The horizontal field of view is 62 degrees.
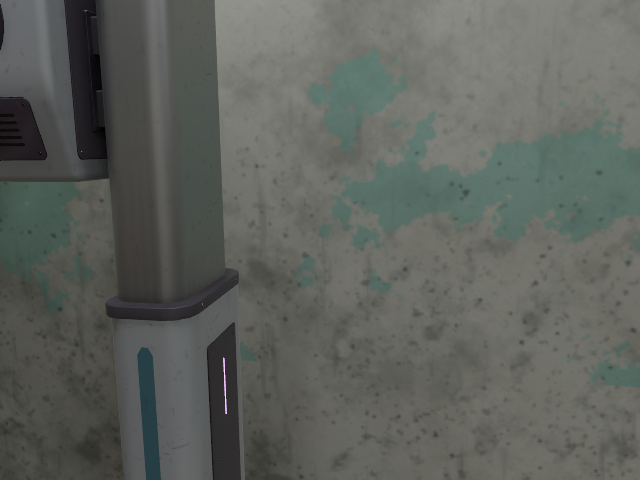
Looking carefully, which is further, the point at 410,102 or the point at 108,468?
the point at 108,468

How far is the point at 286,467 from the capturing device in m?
1.307

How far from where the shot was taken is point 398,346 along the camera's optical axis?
1.204 metres

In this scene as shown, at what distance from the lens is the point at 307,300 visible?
4.016 feet

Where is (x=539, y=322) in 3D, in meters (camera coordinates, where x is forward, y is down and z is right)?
(1.140, 0.176, 0.468)

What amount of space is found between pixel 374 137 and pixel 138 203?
0.637m

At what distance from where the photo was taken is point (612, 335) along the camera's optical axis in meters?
1.118

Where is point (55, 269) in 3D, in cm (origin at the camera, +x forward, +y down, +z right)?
(132.7, 7.3, -65.7)

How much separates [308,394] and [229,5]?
2.921 ft

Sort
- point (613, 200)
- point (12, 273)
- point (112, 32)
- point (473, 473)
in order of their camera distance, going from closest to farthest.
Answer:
point (112, 32), point (613, 200), point (473, 473), point (12, 273)

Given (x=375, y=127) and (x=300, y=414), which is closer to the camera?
(x=375, y=127)

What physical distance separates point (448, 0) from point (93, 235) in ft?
3.138

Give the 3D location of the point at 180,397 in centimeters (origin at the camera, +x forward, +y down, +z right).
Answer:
(64.0, 18.9, -16.7)

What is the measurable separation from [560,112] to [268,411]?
0.927 m

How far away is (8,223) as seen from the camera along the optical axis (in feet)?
4.360

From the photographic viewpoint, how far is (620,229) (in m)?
1.080

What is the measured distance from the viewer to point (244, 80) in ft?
3.819

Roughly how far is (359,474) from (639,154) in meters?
0.930

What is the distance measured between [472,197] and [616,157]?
0.933 feet

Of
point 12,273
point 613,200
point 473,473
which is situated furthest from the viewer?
point 12,273

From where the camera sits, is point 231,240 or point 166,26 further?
point 231,240

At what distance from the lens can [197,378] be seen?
0.653m

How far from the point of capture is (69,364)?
4.486ft
